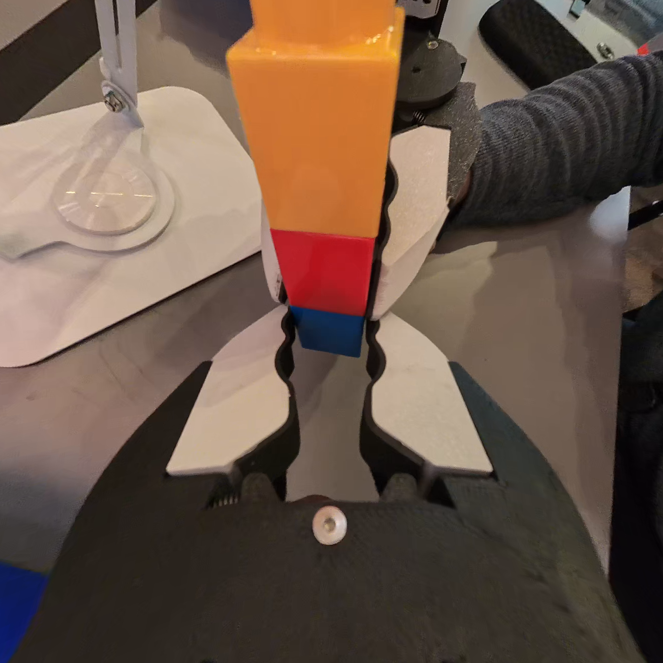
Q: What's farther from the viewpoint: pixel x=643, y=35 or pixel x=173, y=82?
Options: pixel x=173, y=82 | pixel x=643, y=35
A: pixel x=643, y=35
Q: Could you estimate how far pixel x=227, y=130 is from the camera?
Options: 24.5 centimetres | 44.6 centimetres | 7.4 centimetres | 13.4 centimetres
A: 24.5 centimetres
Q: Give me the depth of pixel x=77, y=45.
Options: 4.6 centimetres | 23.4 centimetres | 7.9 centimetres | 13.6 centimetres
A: 23.4 centimetres
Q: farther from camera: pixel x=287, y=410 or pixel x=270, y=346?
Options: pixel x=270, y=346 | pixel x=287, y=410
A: pixel x=270, y=346
